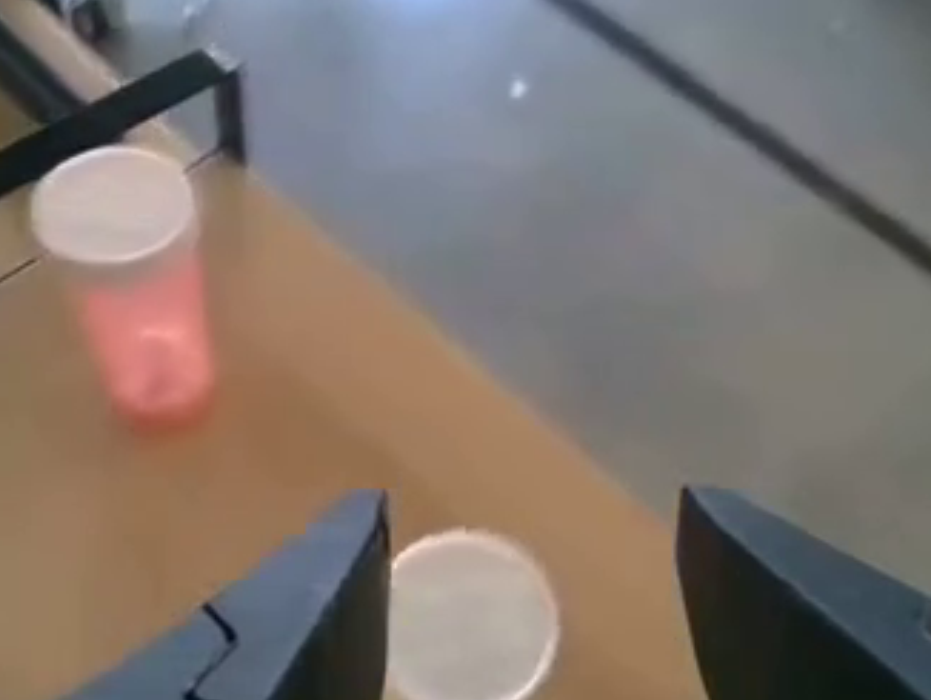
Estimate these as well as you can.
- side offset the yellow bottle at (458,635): 11 millimeters to the left
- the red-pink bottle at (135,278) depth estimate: 156 millimeters
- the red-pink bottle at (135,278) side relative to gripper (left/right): left
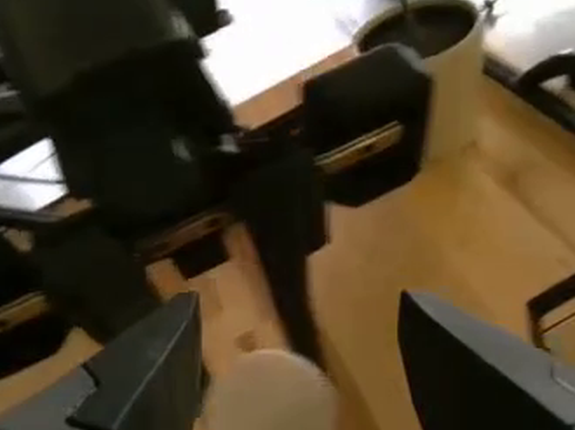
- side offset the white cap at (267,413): 8 millimeters to the left
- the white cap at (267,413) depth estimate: 117 millimeters
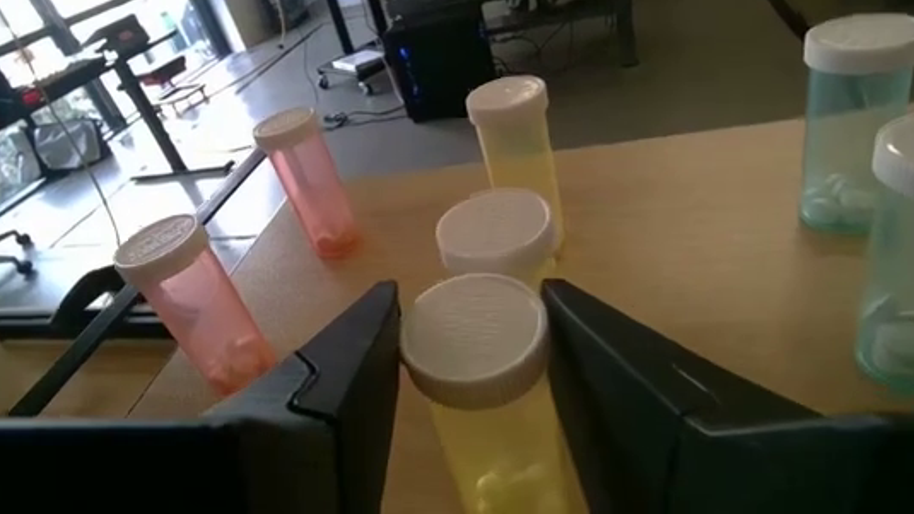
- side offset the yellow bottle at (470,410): 3 millimeters to the left
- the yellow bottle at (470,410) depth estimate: 94 millimeters
